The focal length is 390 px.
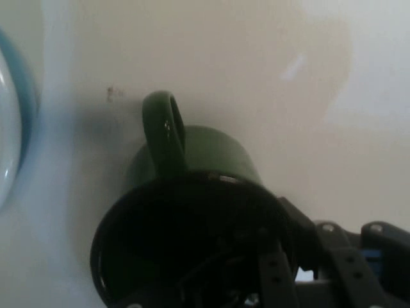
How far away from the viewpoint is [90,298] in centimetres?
26.6

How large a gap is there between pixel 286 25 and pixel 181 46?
0.200 feet

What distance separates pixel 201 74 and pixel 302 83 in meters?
0.059

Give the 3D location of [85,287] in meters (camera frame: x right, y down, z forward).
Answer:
(-0.081, 0.091, 0.265)

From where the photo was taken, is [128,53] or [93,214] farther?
[93,214]

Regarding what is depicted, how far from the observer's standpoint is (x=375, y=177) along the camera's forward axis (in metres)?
0.242

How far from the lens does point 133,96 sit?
0.762ft

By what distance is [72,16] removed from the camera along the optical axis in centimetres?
22.2

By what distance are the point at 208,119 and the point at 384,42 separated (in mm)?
109

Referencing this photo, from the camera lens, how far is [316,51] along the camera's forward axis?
22.5cm

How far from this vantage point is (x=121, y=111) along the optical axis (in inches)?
9.23

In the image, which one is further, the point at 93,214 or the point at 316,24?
the point at 93,214

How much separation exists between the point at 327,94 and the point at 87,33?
0.144m

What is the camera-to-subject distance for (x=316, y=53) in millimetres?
225

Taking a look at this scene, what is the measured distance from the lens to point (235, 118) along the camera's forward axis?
235mm

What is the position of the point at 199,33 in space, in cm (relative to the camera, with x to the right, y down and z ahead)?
(-0.3, -6.9, 22.3)

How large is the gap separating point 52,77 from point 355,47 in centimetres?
17.7

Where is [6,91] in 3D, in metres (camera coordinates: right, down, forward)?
(-0.104, -0.032, 0.205)

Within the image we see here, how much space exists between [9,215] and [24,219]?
0.010m

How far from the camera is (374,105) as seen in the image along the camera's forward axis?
232 millimetres

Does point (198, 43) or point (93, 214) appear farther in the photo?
point (93, 214)
